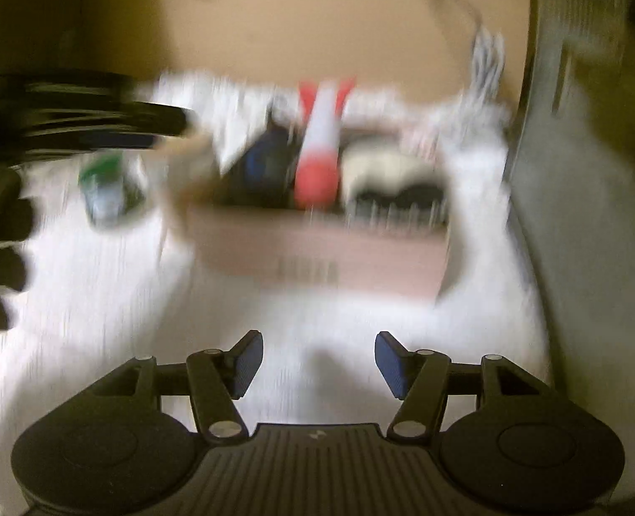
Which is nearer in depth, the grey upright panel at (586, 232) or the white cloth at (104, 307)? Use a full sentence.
Of the two, the grey upright panel at (586, 232) and the white cloth at (104, 307), the one nearest the camera is the grey upright panel.
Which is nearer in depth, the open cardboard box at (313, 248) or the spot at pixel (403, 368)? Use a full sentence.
Of the two, the open cardboard box at (313, 248) and the spot at pixel (403, 368), the one nearest the camera is the spot at pixel (403, 368).
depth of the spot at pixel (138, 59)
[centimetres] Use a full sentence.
In camera coordinates, the spot at pixel (138, 59) has a depth of 37.6 centimetres.
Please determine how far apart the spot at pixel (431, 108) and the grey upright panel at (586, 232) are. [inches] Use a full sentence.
distance from the spot at pixel (431, 108) to the grey upright panel at (586, 232) is roughly 9.5 inches
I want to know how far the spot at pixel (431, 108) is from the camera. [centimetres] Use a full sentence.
The camera is separated from the spot at pixel (431, 108) by 32.7 centimetres.
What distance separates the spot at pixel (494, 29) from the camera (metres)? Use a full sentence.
In this image, the depth of the spot at pixel (494, 29) is roughly 0.256 metres.
